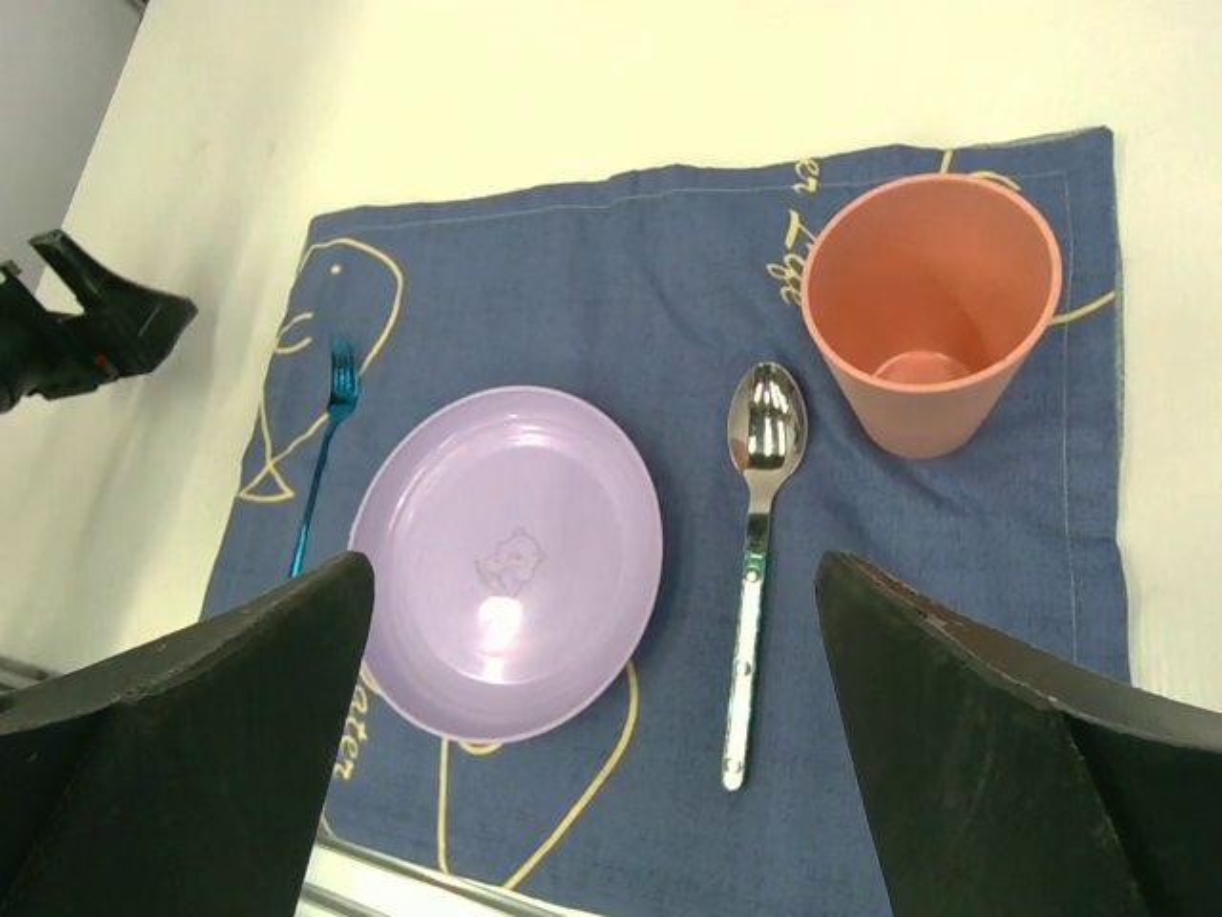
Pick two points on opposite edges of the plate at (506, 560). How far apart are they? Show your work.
Real size ~ 19.8 cm
Edges: (487, 391), (532, 734)
Apparent size = sqrt((532 - 487)**2 + (734 - 391)**2) = 346 px
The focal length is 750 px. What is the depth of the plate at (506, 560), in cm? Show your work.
Depth = focal length * real size / apparent size = 750 * 19.8 / 346 = 42.9 cm
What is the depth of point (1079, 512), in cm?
33.5
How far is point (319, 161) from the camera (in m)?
0.61
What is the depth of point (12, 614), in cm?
58.6
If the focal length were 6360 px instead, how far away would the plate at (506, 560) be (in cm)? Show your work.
Depth = focal length * real size / apparent size = 6360 * 19.8 / 346 = 364.0 cm
